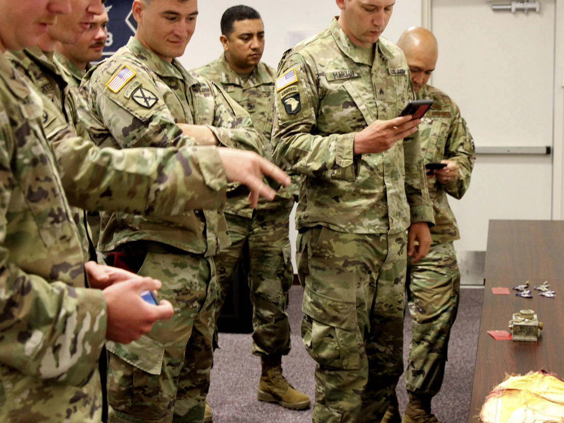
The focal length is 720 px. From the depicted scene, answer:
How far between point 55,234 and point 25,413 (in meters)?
0.26

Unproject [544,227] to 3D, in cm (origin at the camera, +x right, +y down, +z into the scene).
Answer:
(130, 8, 353)

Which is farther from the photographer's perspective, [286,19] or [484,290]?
[286,19]

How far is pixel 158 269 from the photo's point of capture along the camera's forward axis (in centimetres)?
195

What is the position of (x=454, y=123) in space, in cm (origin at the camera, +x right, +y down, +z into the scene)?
(78, -40, 323)

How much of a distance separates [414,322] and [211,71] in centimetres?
179

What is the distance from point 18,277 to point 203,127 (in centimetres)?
103

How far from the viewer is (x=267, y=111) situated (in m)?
3.91

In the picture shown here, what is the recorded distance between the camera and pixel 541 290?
232cm

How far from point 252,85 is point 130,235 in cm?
211

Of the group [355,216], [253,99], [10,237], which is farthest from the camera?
[253,99]

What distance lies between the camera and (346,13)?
2379mm

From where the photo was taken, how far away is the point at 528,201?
5.37 m

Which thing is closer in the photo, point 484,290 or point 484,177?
point 484,290

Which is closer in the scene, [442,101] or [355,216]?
[355,216]

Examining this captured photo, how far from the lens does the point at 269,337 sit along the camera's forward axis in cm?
352

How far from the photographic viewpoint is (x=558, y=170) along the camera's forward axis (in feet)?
17.2

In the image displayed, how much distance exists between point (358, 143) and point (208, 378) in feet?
2.78

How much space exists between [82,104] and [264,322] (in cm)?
179

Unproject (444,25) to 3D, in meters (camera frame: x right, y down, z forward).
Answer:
(1.22, -1.40, 5.33)

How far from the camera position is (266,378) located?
3.46m

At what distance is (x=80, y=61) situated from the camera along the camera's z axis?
2479 mm

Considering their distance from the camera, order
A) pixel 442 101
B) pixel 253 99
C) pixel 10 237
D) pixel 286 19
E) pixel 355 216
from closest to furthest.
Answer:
pixel 10 237, pixel 355 216, pixel 442 101, pixel 253 99, pixel 286 19
